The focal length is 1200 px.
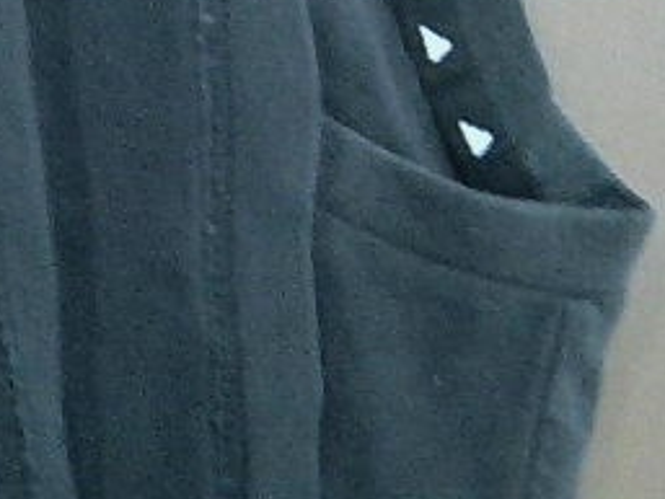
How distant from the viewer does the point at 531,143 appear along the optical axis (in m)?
0.232

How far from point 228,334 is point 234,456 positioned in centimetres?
2.0

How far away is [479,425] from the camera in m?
0.221

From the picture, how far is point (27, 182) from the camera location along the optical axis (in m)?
0.183

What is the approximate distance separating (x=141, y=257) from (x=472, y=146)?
0.227ft

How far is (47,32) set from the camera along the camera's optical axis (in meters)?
0.192

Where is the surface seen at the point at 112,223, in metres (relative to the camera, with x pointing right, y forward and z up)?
(-0.036, 0.196, 0.004)

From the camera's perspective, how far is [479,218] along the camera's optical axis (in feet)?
0.714

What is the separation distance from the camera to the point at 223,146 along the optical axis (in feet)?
0.660

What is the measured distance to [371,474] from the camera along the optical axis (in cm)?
21.6

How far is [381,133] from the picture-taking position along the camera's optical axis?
220 mm

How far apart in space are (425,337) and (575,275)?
1.18 inches

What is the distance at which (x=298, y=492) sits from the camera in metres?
0.211

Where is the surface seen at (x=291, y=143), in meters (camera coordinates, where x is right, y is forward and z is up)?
(-0.007, 0.206, 0.018)

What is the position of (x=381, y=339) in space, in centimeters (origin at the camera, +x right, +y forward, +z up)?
(0.8, 21.7, -1.6)

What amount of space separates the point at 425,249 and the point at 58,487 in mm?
77
